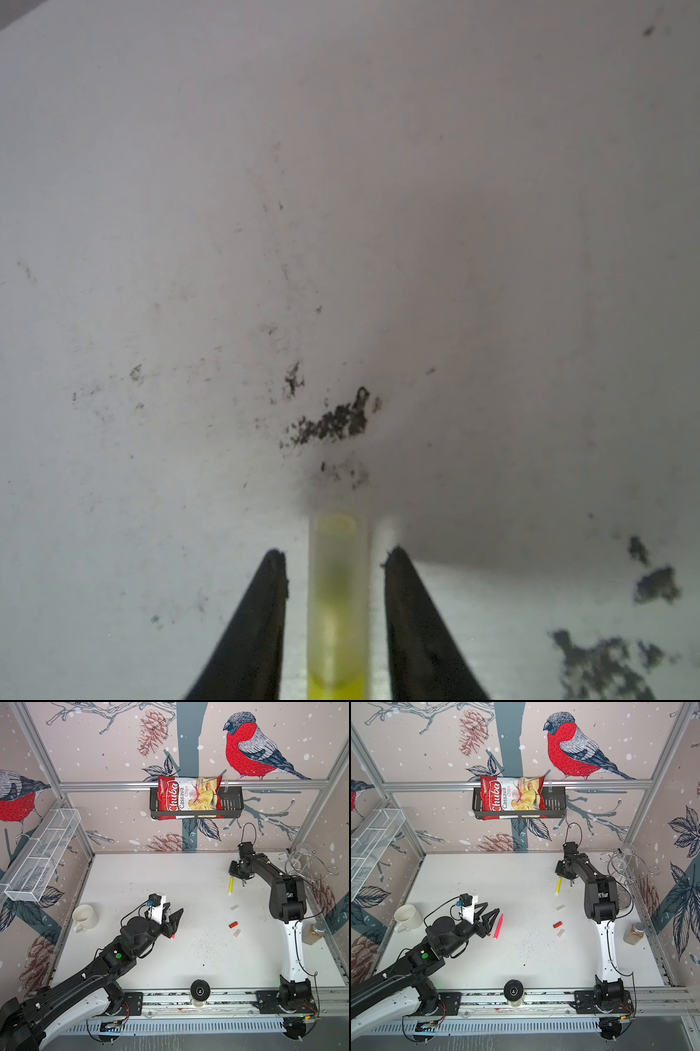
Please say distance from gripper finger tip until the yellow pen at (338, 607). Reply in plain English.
The gap from the gripper tips to the yellow pen at (338, 607) is around 0.010 meters.
